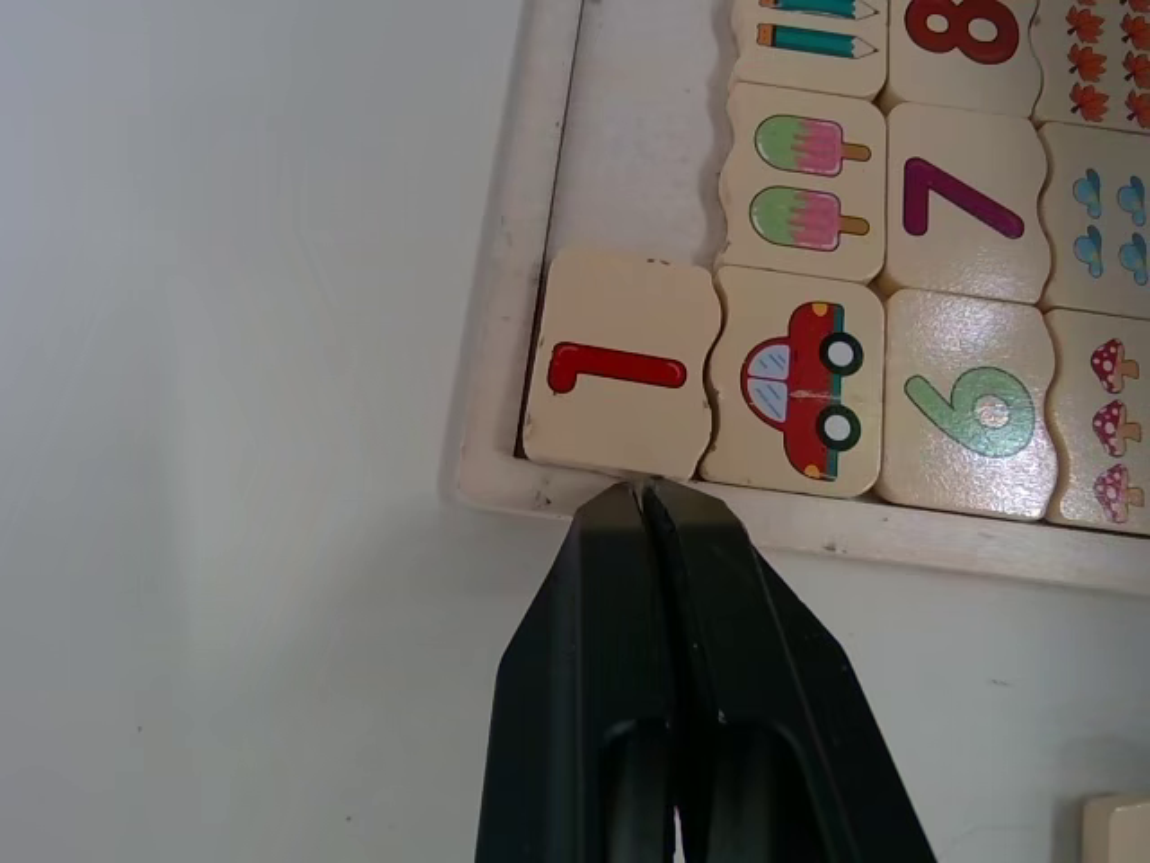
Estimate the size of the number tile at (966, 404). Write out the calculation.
Actual size ≈ 2.6 cm
Endpoints: (885, 400), (1043, 408)
Size in the image = √((1043 − 885)² + (408 − 400)²) = 158 px
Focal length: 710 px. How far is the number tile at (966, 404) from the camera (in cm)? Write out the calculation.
Depth = focal length × actual size ÷ size in the image = 710 × 2.6 ÷ 158 = 11.7 cm
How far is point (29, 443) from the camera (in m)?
0.11
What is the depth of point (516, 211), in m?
0.12
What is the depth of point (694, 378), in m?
0.11
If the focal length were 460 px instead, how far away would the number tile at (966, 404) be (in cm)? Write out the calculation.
Depth = focal length × actual size ÷ size in the image = 460 × 2.6 ÷ 158 = 7.6 cm
